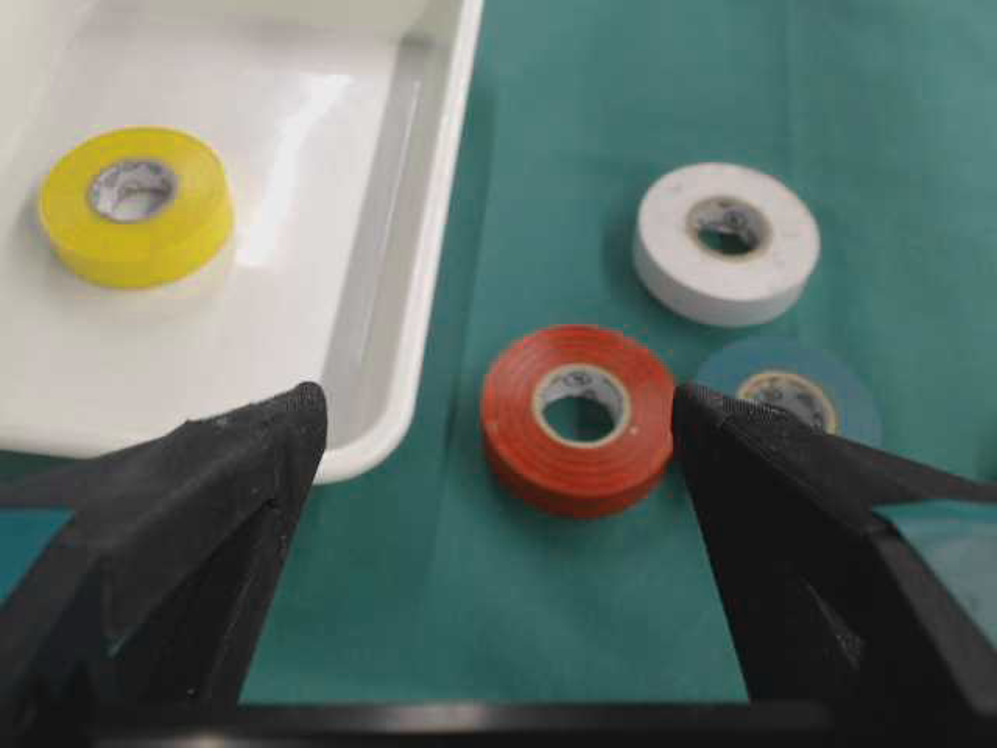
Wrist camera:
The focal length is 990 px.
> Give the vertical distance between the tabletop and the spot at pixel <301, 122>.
The spot at pixel <301, 122> is 0.0 centimeters above the tabletop.
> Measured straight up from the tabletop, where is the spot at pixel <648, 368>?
The spot at pixel <648, 368> is 1.9 centimeters above the tabletop.
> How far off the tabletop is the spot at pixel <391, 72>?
The spot at pixel <391, 72> is 0.0 centimeters above the tabletop.
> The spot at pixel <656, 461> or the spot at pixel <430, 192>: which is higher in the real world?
The one that's higher is the spot at pixel <430, 192>.
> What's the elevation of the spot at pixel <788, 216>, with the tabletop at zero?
Relative to the tabletop, the height of the spot at pixel <788, 216> is 1.9 centimeters.
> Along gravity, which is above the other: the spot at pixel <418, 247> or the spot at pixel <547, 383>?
Of the spot at pixel <418, 247> and the spot at pixel <547, 383>, the spot at pixel <418, 247> is higher.
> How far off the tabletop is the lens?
The lens's height over the tabletop is 32.8 centimeters.
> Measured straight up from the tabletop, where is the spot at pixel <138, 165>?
The spot at pixel <138, 165> is 2.2 centimeters above the tabletop.
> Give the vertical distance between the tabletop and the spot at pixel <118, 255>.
The spot at pixel <118, 255> is 2.1 centimeters above the tabletop.
